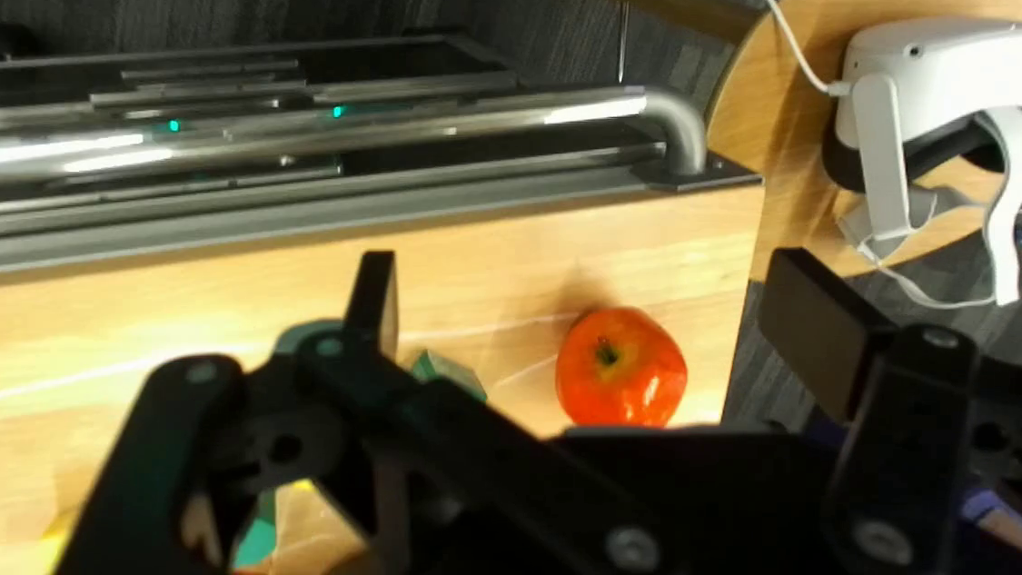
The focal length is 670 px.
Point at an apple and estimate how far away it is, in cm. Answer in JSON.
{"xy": [620, 367], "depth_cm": 37.3}
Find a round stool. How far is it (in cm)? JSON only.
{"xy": [799, 103], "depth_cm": 51.9}
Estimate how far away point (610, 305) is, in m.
0.425
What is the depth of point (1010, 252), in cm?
46.2
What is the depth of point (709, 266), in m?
0.434
